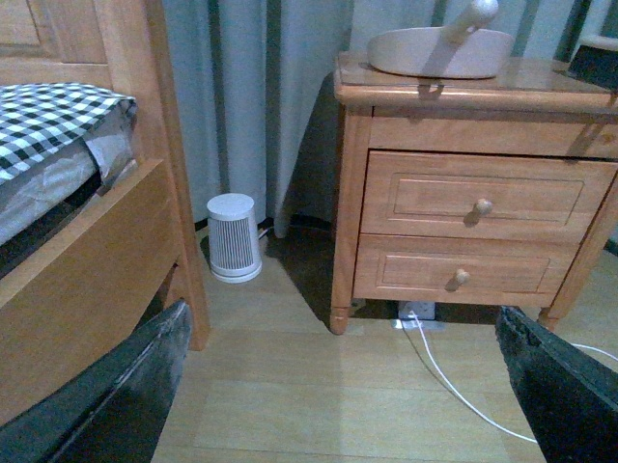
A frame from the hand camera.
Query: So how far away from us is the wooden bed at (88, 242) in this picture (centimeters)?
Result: roughly 36.3 centimeters
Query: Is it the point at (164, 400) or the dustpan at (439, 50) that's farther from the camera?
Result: the dustpan at (439, 50)
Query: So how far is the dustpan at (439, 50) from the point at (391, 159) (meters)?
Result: roughly 0.166 meters
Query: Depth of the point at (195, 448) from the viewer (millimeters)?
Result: roughly 602 millimeters
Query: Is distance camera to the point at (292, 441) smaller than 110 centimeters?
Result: yes
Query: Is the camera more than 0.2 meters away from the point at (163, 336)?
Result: no
